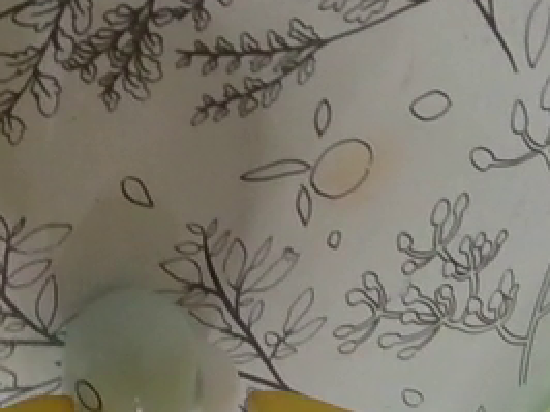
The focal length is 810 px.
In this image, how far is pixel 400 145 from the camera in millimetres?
107

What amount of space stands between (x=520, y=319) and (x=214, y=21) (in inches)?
3.61

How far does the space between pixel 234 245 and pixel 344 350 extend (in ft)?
0.114

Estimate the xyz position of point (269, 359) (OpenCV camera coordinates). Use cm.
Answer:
(-0.1, 2.2, 12.1)

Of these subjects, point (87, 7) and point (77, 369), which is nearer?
point (87, 7)

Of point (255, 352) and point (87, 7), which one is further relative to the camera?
point (255, 352)

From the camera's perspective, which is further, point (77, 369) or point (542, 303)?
point (542, 303)

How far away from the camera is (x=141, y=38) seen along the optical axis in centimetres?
7.8

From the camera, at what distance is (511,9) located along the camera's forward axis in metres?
0.103

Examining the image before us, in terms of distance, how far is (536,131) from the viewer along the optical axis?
12.0 cm

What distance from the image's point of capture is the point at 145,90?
0.082 meters

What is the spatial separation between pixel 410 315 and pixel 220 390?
1.31 inches

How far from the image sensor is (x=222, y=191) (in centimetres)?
9.6

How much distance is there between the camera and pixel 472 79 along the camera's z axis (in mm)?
107

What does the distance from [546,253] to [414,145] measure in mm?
44

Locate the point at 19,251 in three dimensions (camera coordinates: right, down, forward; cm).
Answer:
(-2.8, 0.5, 8.6)

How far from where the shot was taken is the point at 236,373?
0.119m

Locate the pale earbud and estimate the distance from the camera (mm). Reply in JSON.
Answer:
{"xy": [133, 392], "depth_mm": 95}
